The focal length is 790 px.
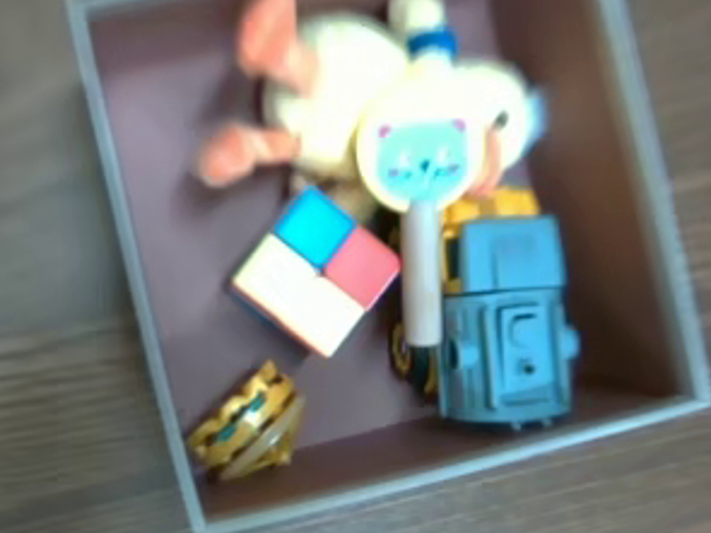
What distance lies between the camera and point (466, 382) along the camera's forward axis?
31.4cm

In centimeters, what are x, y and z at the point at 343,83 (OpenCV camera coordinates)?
(-0.6, -7.0, 30.9)

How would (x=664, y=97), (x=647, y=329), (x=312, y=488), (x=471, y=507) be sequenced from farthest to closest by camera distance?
(x=664, y=97), (x=471, y=507), (x=647, y=329), (x=312, y=488)

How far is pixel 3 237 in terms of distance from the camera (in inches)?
13.10

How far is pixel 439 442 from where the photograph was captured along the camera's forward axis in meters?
0.319

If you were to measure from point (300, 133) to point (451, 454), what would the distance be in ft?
0.446

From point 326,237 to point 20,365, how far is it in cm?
15.0

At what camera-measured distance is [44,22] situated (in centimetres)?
34.2

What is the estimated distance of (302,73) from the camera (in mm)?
299

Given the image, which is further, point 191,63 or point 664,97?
point 664,97

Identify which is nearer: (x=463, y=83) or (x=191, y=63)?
(x=463, y=83)

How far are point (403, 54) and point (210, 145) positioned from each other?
85mm

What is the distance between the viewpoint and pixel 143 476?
342 mm

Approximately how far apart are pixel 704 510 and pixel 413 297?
0.662 feet

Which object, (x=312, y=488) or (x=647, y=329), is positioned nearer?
(x=312, y=488)

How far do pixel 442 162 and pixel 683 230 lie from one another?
0.527 feet

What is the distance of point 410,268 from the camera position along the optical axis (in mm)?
316

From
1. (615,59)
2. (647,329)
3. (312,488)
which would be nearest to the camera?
(312,488)

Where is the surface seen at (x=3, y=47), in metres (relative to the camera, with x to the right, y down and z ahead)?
(-0.159, -0.100, 0.337)

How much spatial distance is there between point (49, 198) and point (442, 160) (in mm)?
172

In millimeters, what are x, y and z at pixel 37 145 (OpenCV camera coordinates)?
(-144, -55, 339)

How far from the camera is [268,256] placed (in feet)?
1.016

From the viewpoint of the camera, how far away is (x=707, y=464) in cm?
41.0
